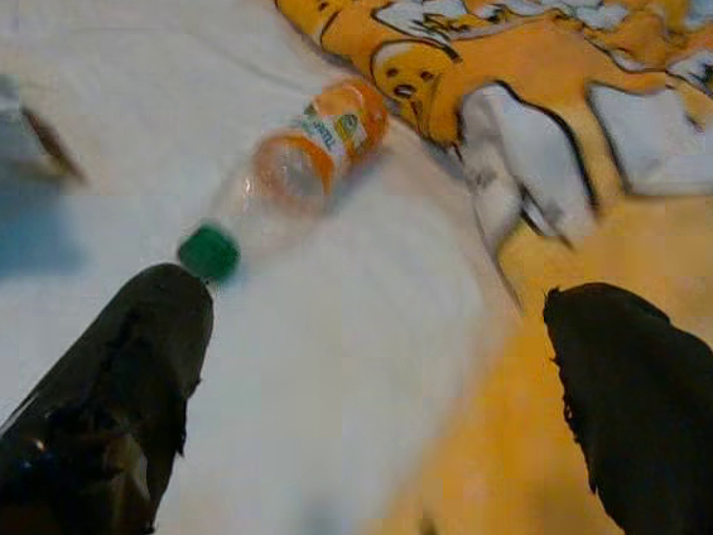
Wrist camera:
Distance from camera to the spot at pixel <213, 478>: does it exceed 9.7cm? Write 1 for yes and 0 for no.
1

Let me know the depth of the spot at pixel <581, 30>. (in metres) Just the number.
0.590

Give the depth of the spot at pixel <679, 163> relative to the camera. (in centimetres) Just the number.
27.8

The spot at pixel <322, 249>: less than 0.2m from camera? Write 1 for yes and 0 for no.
0

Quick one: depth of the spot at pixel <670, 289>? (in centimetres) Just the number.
21.2

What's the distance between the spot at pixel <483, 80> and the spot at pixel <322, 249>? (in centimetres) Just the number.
15.0

